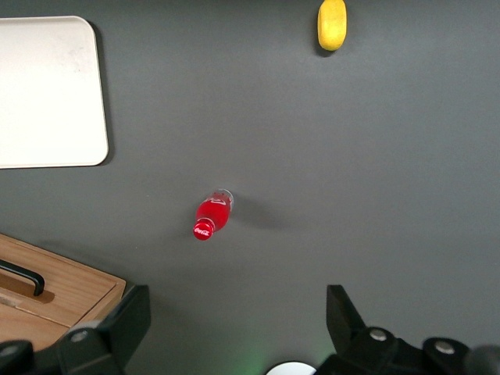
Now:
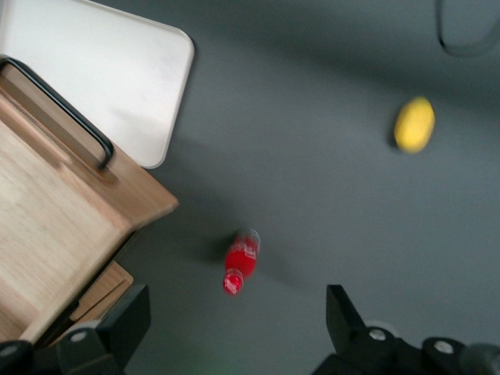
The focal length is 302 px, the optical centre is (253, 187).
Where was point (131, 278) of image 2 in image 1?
[123, 281]
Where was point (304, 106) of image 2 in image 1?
[222, 47]
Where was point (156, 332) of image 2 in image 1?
[168, 325]
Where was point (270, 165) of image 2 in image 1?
[213, 117]
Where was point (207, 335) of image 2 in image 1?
[217, 309]
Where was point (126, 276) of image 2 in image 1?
[117, 281]
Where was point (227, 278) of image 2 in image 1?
[197, 228]
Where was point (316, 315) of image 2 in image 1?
[314, 248]
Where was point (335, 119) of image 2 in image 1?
[257, 48]
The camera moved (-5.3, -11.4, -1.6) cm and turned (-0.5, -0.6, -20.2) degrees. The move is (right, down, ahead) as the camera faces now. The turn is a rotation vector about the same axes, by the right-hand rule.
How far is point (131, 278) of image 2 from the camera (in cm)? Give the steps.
Same point in image 1: (123, 281)
Lens distortion: small
Without the rotation = (123, 281) rotated by (0.5, 0.6, 20.2) degrees = (103, 228)
Disparity in y = 228 - 278 = -50 px
Pixels from centre = 228 - 187 = 41 px
Depth = (focal length * move down - pixels from centre * move ahead) / disparity = (302 * (-11.4) - 41 * (-1.6)) / (-50) = (-3442.8 - (-65.6)) / (-50) = -3377.2 / (-50) = 67.5 cm
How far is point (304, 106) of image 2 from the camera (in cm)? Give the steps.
Same point in image 1: (222, 47)
Lens distortion: small
Without the rotation = (222, 47) rotated by (0.5, 0.6, 20.2) degrees = (276, 42)
Disparity in y = 42 - 106 = -64 px
Pixels from centre = 42 - 187 = -145 px
Depth = (focal length * move down - pixels from centre * move ahead) / disparity = (302 * (-11.4) - (-145) * (-1.6)) / (-64) = (-3442.8 - 232) / (-64) = -3674.8 / (-64) = 57.4 cm
